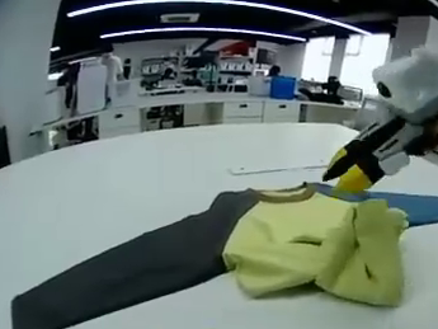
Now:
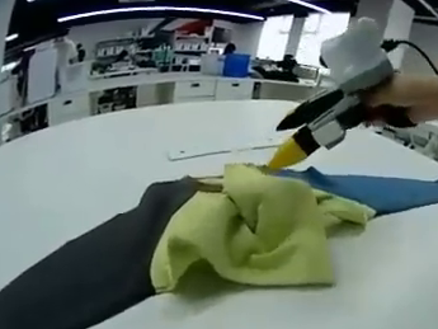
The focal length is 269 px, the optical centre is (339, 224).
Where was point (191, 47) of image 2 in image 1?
[235, 67]
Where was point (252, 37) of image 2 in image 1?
[295, 58]
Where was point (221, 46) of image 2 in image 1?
[266, 67]
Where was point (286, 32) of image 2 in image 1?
[328, 54]
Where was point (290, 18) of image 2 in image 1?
[331, 40]
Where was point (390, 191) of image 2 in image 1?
[424, 207]
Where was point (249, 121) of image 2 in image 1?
[303, 144]
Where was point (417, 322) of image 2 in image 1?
[435, 309]
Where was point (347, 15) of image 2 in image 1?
[387, 37]
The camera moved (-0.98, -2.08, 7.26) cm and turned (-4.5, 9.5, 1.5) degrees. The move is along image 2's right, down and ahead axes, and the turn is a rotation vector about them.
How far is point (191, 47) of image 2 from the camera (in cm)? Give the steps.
In image 1: (235, 67)
Lens distortion: too large to triangulate
Depth by eye ≈ 423.5 cm
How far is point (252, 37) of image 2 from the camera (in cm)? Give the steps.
In image 1: (295, 58)
Lens distortion: too large to triangulate
Depth by eye ≈ 555.0 cm
